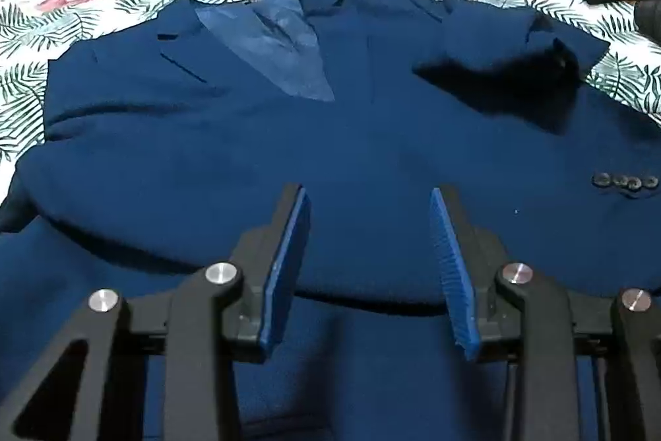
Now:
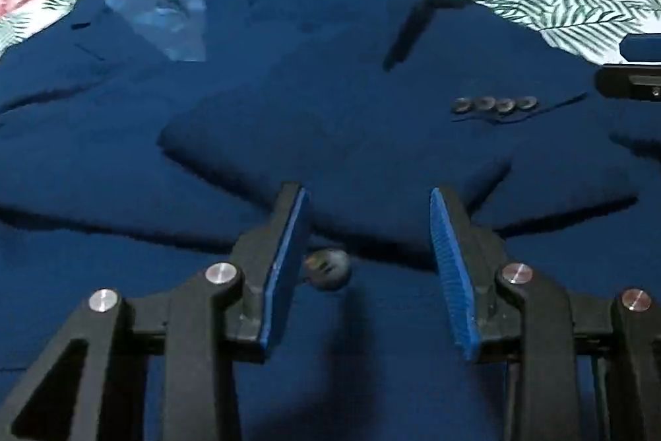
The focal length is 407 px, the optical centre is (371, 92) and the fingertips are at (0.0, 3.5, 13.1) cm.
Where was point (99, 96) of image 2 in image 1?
[197, 121]
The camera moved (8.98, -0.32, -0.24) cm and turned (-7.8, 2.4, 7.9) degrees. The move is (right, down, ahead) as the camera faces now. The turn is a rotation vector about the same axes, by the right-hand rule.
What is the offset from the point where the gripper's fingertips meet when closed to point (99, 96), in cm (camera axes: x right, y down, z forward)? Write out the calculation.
Same point in image 1: (197, 121)
Lens distortion: too large to triangulate
Estimated depth: about 26.4 cm
Right of the camera: about -21.1 cm
Down from the camera: about 0.4 cm
Offset = (right, down, depth) - fingertips = (-21.1, 0.4, 26.4) - (0.0, 3.5, 13.1) = (-21.1, -3.1, 13.3) cm
Would closing now pinch that exact spot? no
